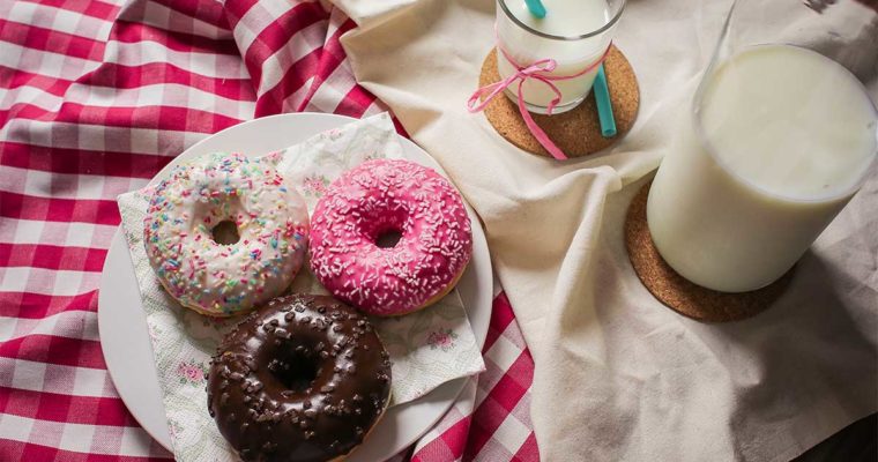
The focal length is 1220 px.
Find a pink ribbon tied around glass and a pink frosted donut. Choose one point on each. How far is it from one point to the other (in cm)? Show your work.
Pink ribbon tied around glass: pixel (521, 80), depth ≈ 68.1 cm
Pink frosted donut: pixel (382, 217), depth ≈ 65.9 cm
Difference across the image ≈ 10.8 cm
Depth difference = 68.1 - 65.9 = 2.2 cm
Total distance = √(difference across the image² + depth difference²) = √(10.8² + 2.2²) = 11.0 cm
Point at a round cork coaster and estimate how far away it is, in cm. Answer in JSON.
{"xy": [683, 287], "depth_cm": 65.3}
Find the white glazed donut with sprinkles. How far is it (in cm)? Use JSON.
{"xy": [240, 240], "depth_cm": 65.2}
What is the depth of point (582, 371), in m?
0.64
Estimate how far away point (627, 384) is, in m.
0.64
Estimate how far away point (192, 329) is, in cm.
65.1
